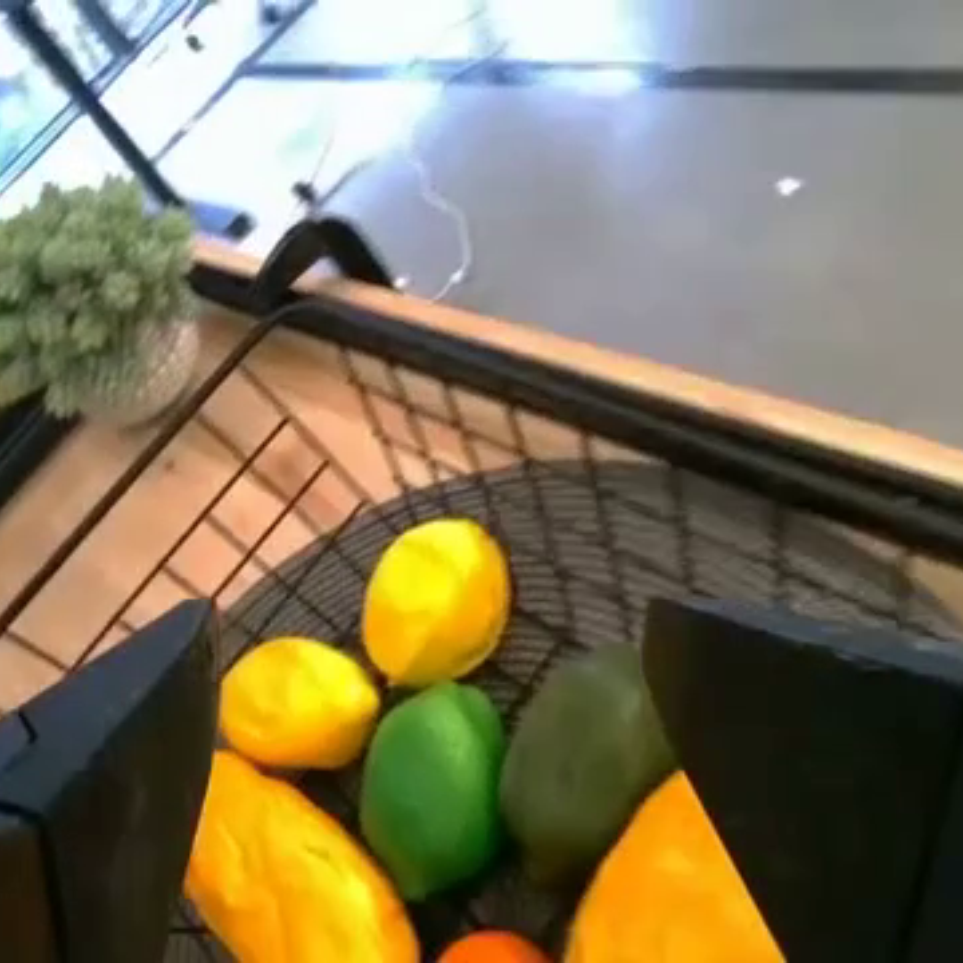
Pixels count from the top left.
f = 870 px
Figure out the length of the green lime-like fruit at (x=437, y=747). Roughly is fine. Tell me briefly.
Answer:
Around 67mm long.
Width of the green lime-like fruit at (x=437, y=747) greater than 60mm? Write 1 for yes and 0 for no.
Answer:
0
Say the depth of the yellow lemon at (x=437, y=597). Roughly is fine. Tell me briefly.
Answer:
That's 321mm.
